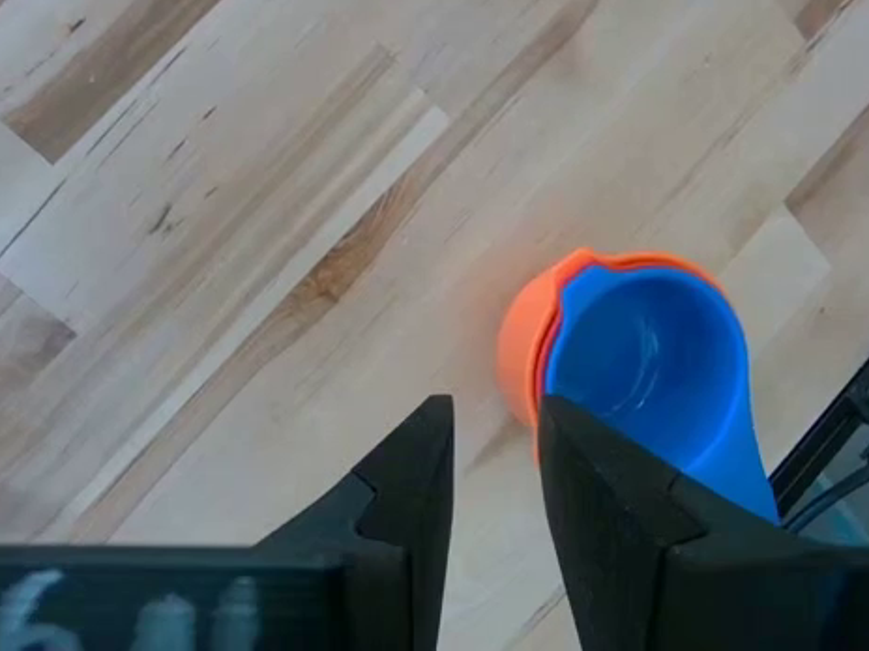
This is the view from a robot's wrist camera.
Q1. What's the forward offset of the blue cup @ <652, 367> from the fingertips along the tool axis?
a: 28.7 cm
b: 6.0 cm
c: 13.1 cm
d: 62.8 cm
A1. c

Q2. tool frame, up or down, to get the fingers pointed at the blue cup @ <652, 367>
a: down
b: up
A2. a

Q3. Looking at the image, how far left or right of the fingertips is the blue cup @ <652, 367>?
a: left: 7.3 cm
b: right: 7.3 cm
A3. b

